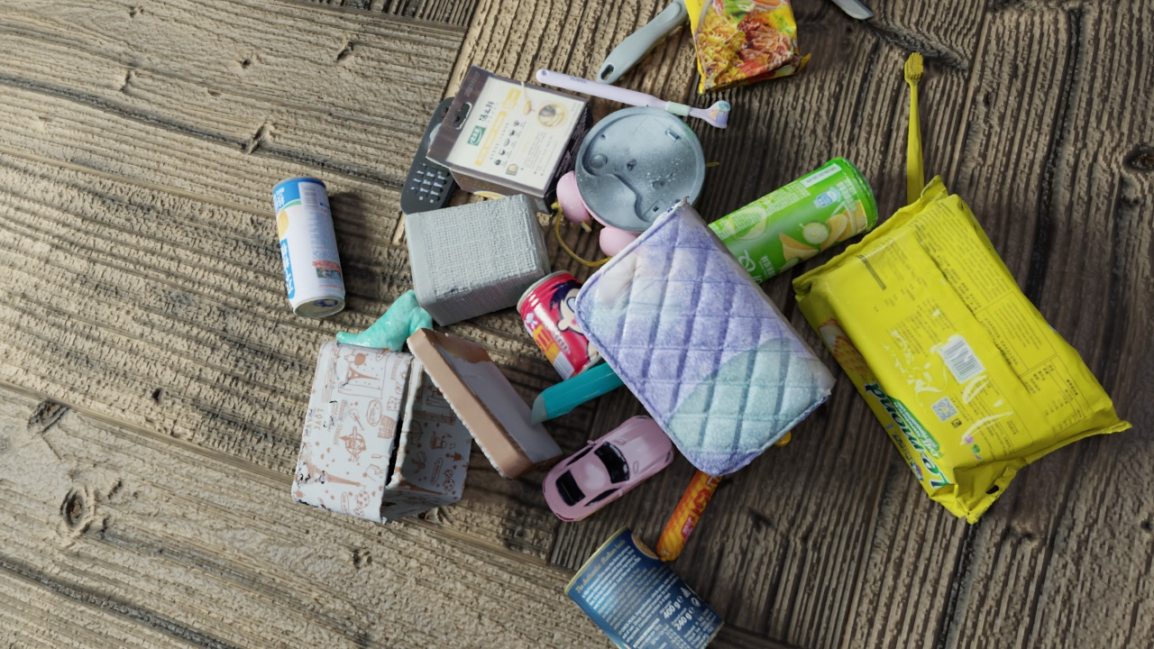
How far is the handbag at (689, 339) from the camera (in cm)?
66.0
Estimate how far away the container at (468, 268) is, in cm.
76.7
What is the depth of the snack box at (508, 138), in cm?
80.7
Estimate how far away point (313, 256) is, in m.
0.80
